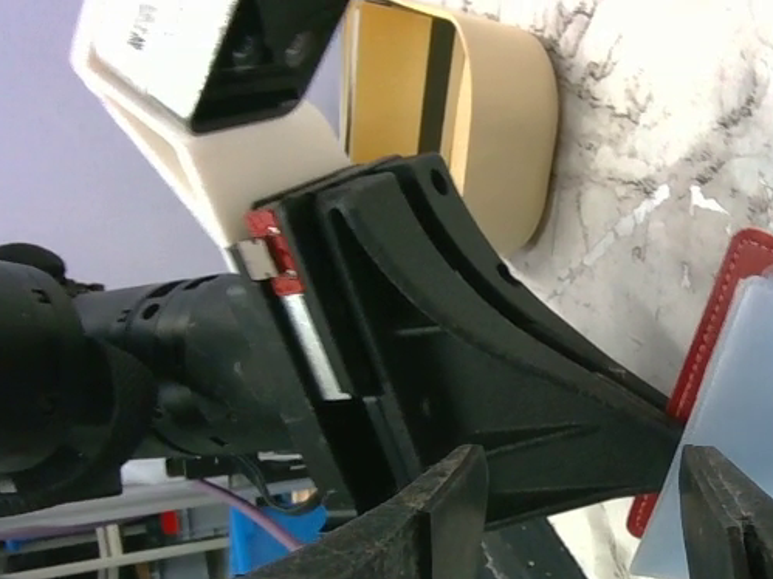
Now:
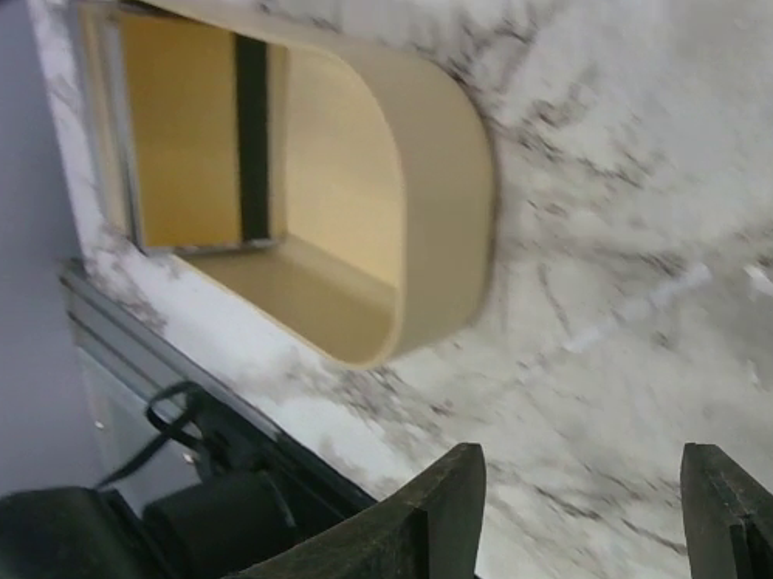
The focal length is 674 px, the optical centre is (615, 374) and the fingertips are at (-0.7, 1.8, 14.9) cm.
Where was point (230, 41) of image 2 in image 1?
[430, 23]
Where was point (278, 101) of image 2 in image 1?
[457, 72]
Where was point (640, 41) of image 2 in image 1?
[650, 9]
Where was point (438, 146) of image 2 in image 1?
[509, 87]
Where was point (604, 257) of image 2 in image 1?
[613, 184]
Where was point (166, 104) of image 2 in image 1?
[383, 67]
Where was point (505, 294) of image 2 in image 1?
[556, 219]
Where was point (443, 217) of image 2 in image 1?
[504, 140]
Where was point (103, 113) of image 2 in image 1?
[346, 70]
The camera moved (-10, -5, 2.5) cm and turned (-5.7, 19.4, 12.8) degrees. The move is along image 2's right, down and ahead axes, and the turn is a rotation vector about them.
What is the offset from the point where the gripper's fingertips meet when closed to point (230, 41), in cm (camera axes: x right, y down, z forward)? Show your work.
Match in image 1: (430, 23)
Lens distortion: small
With the camera's turn undone = (430, 23) rotated by (5.7, -19.4, -12.8) degrees = (15, -58)
Shift in x = 15 - 230 = -215 px
Pixels from centre = 15 - 615 = -600 px
Depth = (focal length * move right - pixels from centre * move ahead) / shift = (674 * (-10) - (-600) * 2.5) / (-215) = (-6740 - (-1500)) / (-215) = -5240 / (-215) = 24.4 cm
Right of the camera ≈ -14.2 cm
Down from the camera ≈ -12.3 cm
From the fingertips = (right, down, depth) - fingertips = (-14.2, -12.3, 24.4) - (-0.7, 1.8, 14.9) = (-13.5, -14.1, 9.5) cm
Would the fingertips close on that exact spot? no
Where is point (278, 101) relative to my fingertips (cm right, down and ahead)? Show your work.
Match in image 1: (457, 72)
Lens distortion: small
With the camera's turn undone = (457, 72) rotated by (5.7, -19.4, -12.8) degrees = (74, 6)
Shift in x = 74 - 278 = -204 px
Pixels from centre = 74 - 615 = -541 px
Depth = (focal length * move right - pixels from centre * move ahead) / shift = (674 * (-10) - (-541) * 2.5) / (-204) = (-6740 - (-1352.5)) / (-204) = -5387.5 / (-204) = 26.4 cm
Right of the camera ≈ -13.4 cm
Down from the camera ≈ -10.8 cm
From the fingertips = (right, down, depth) - fingertips = (-13.4, -10.8, 26.4) - (-0.7, 1.8, 14.9) = (-12.7, -12.6, 11.5) cm
Would the fingertips close on that exact spot? no
